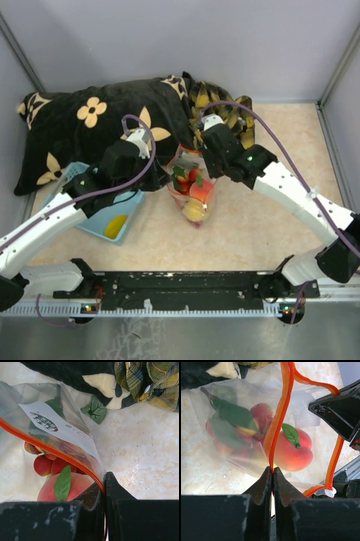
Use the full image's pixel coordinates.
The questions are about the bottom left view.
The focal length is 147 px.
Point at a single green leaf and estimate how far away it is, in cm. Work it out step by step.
Position in the image: (92, 410)
Endpoints: (88, 404), (104, 417)
Apparent size = √((104 - 88)² + (417 - 404)²) = 21 px
Actual size ≈ 5.0 cm
Depth = focal length · actual size / apparent size = 147 · 5.0 / 21 = 35.0 cm
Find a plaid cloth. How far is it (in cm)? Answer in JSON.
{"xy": [177, 380], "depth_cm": 24.7}
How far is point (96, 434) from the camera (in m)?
0.351
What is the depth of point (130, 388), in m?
0.201
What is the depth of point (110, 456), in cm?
35.7
